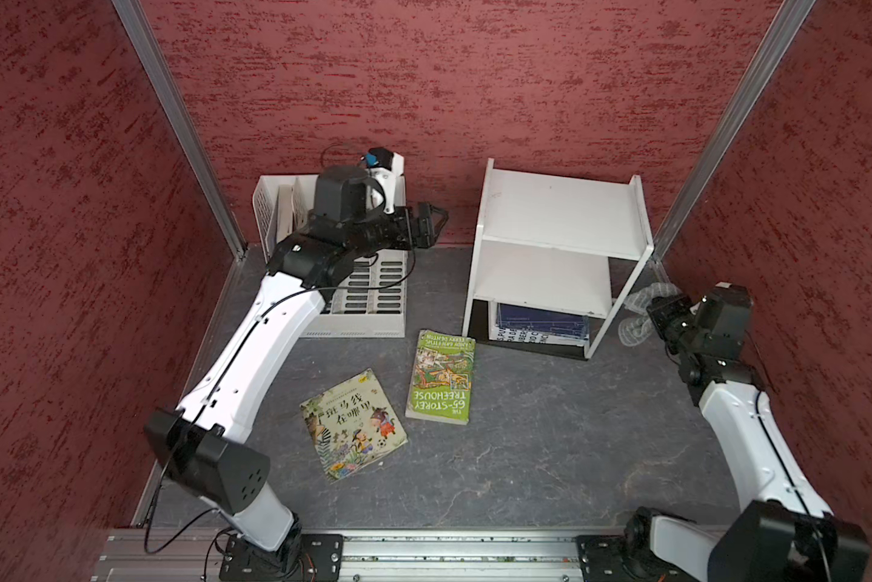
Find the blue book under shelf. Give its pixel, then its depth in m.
(516, 322), 0.976 m
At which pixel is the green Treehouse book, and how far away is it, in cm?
(441, 386), 93.4 cm
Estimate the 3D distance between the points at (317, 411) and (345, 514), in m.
0.21
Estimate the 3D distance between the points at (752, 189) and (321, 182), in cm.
89.9
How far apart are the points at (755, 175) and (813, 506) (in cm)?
73.6
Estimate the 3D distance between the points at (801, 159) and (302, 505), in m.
1.11
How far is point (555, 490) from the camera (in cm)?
83.2
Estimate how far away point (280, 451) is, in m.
0.88
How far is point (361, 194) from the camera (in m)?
0.54
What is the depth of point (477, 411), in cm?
93.1
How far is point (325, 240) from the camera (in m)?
0.54
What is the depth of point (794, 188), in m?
0.81
